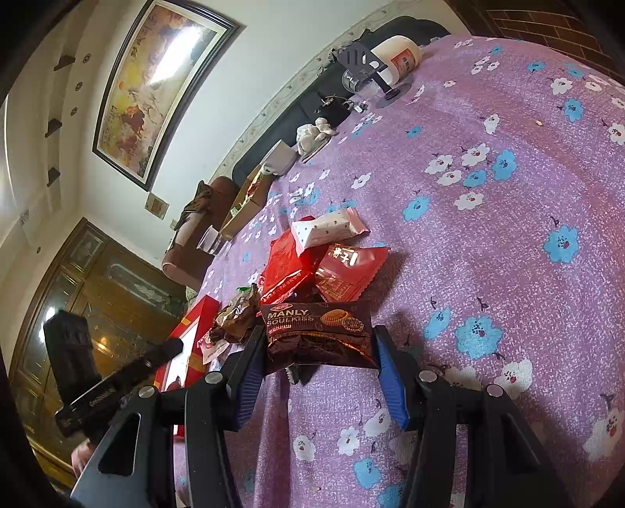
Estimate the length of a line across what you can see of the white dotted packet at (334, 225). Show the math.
Real span ≈ 6.3 cm
Opposite edges: (294, 239), (359, 218)
Apparent span = sqrt((359 - 294)^2 + (239 - 218)^2) = 68 px
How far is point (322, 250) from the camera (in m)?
0.205
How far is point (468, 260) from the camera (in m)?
0.116
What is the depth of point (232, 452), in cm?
17.1
